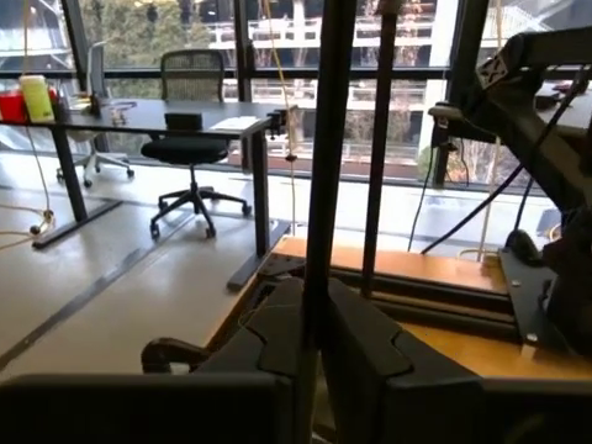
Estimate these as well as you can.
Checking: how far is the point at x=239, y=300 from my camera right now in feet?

1.7ft

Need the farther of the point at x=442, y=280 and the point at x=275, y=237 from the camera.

the point at x=275, y=237

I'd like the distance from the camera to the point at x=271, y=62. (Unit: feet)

10.0ft

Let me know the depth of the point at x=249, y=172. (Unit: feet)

11.3ft

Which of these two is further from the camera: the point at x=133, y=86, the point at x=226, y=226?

the point at x=133, y=86

